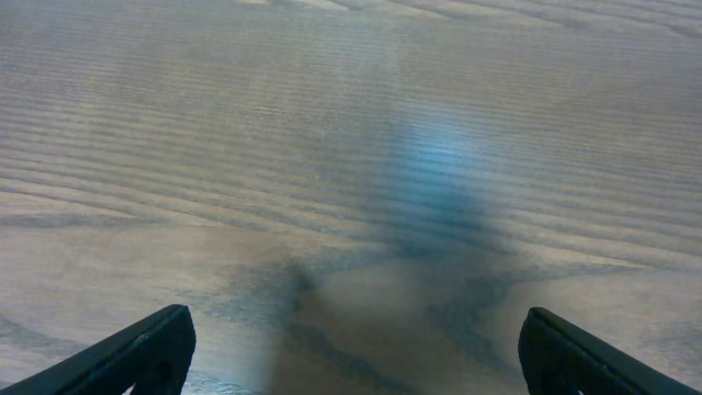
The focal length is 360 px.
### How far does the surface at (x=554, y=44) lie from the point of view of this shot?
~9.9 in

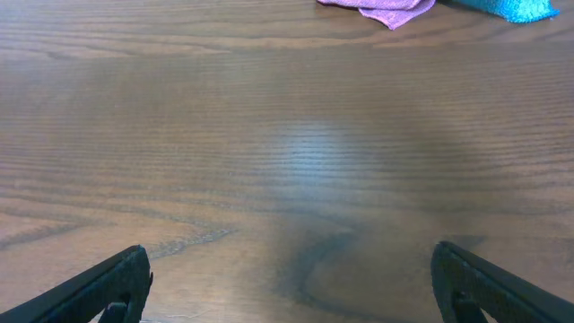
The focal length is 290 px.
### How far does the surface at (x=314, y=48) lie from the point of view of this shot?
~11.0 in

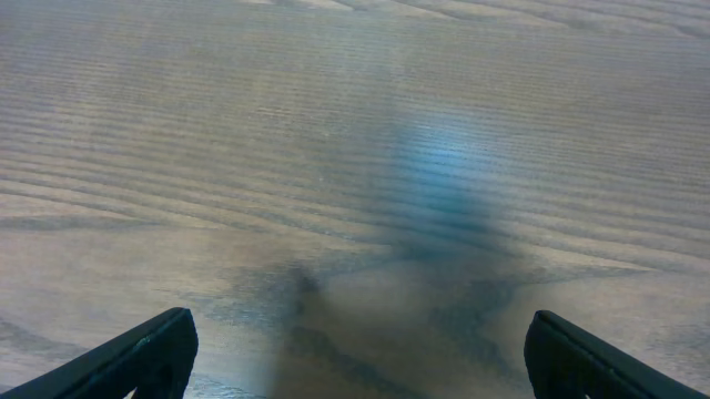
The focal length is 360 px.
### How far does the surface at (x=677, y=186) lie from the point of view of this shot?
~8.0 in

